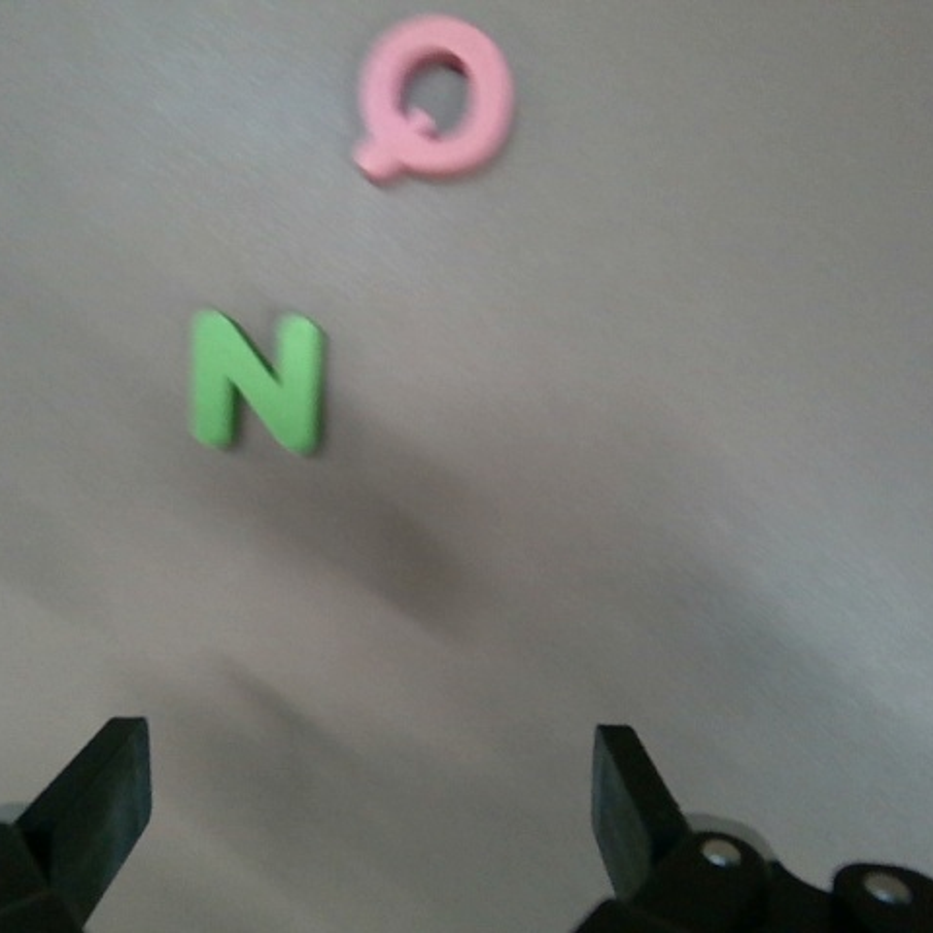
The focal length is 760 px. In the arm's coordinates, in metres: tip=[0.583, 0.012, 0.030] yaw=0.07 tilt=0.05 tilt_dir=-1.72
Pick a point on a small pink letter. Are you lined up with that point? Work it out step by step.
Small pink letter: at (403, 144)
Where the gripper would land: (383, 688)
Offset right in the image ≈ 0.008 m
Offset up in the image ≈ 0.135 m
Image right, in the arm's axes = (cos(yaw), sin(yaw)) = (cos(0.07), sin(0.07)) = (0.998, 0.070)
Image up, in the arm's axes = (-sin(yaw), cos(yaw)) = (-0.070, 0.998)
Move = offset right × image right + offset up × image up = 0.008 × (0.998, 0.070) + 0.135 × (-0.070, 0.998) = (-0.001, 0.135) m
New position = tip + move = (0.583, 0.012) + (-0.001, 0.135) = (0.582, 0.147) m
Distance to move = √((-0.001)² + 0.135²) = 0.135 m
Lined up (within 0.02 m)? 0.135 ≥ 0.02, so no
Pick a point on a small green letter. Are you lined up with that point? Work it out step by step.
Small green letter: at (226, 364)
Where the gripper would land: (383, 688)
Offset right in the image ≈ -0.035 m
Offset up in the image ≈ 0.086 m
Image right, in the arm's axes = (cos(yaw), sin(yaw)) = (cos(0.07), sin(0.07)) = (0.998, 0.070)
Image up, in the arm's axes = (-sin(yaw), cos(yaw)) = (-0.070, 0.998)
Move = offset right × image right + offset up × image up = -0.035 × (0.998, 0.070) + 0.086 × (-0.070, 0.998) = (-0.041, 0.083) m
New position = tip + move = (0.583, 0.012) + (-0.041, 0.083) = (0.542, 0.095) m
Distance to move = √((-0.041)² + 0.083²) = 0.093 m
Lined up (within 0.02 m)? 0.093 ≥ 0.02, so no
